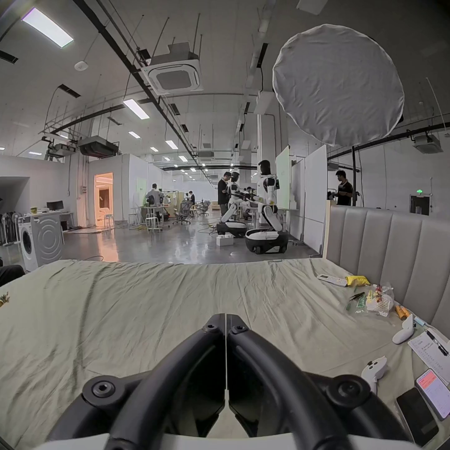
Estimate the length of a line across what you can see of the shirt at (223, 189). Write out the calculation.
Actual size ≈ 63.2 cm
Edges: (223, 180), (223, 204)
Size in pixels = 204 − 180 = 24 px
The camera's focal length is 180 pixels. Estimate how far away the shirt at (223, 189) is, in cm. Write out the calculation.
Depth = focal length × actual size ÷ size in pixels = 180 × 63.2 ÷ 24 = 474.0 cm
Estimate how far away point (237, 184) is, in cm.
398.7
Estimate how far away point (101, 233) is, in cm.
492.2
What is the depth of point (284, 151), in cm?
360.1
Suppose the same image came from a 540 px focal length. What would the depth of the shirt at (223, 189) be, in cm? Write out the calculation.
Depth = focal length × actual size ÷ size in pixels = 540 × 63.2 ÷ 24 = 1422.0 cm
